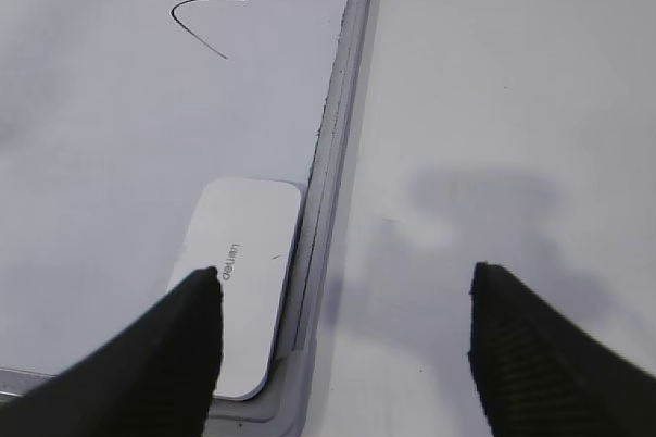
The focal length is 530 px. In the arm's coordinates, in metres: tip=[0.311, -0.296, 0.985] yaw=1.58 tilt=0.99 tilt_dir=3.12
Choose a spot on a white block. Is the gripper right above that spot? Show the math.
White block: pixel (244, 272)
Going straight down, the gripper lands at: (319, 431)
Offset right in the picture: about -0.042 m
Offset up in the picture: about 0.074 m
Picture right, in the arm's axes = (cos(yaw), sin(yaw)) = (cos(1.58), sin(1.58)) = (-0.009, 1.000)
Picture up, in the arm's axes = (-sin(yaw), cos(yaw)) = (-1.000, -0.009)
Move = offset right * picture right + offset up * picture up = -0.042 * (-0.009, 1.000) + 0.074 * (-1.000, -0.009) = (-0.074, -0.043) m
New position = tip + move = (0.311, -0.296) + (-0.074, -0.043) = (0.237, -0.339) m
Distance to move = sqrt((-0.074)^2 + (-0.043)^2) = 0.086 m
Lined up (within 0.02 m)? 0.086 >= 0.02, so no
